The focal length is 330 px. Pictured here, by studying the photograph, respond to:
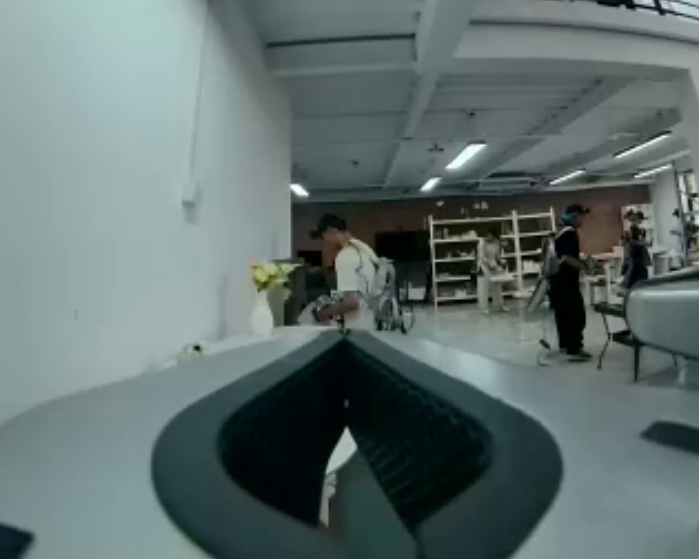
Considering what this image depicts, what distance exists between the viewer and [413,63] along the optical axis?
1988 mm

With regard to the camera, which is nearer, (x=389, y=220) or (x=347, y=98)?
(x=347, y=98)

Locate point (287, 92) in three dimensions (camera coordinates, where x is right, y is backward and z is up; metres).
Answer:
(-0.596, -2.749, 1.723)

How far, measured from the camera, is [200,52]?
1071 mm

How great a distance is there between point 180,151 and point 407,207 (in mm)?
4701

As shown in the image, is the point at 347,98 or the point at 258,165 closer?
the point at 258,165

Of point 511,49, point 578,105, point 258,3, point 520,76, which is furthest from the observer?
point 578,105

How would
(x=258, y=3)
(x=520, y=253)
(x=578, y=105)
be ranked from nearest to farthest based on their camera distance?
(x=258, y=3), (x=578, y=105), (x=520, y=253)

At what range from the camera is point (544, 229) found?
17.266 feet

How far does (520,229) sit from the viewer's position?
5.292m

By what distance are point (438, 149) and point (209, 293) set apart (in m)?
3.582

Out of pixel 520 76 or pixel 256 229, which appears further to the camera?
pixel 520 76

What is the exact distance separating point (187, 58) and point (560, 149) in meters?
5.760

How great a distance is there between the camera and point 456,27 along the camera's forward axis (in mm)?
1509

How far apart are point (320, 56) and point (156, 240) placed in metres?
1.824

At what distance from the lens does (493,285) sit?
5572mm

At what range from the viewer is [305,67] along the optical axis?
6.563ft

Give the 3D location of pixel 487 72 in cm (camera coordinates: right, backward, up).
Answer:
(106.3, -205.5, 148.2)

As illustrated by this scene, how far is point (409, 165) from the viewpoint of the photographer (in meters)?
4.582

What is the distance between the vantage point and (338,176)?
4.904 meters

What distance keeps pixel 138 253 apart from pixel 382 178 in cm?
459.3

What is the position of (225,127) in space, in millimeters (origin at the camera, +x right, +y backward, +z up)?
(-611, -1432, 704)

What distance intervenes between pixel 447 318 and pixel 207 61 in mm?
4939
